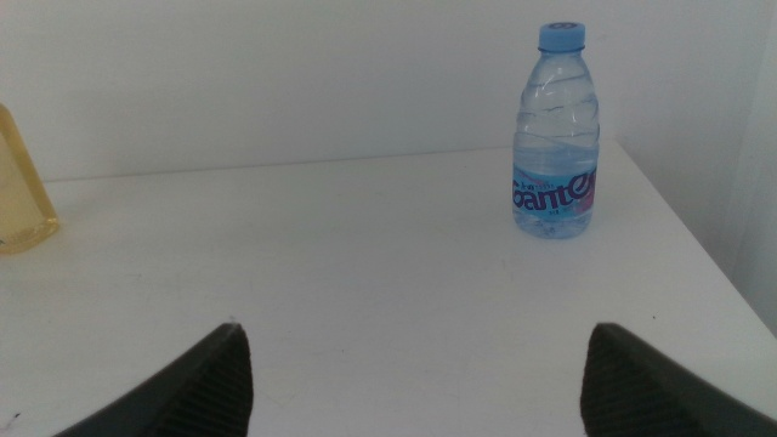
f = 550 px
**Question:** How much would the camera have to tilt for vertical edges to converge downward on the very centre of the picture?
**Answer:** 60 degrees.

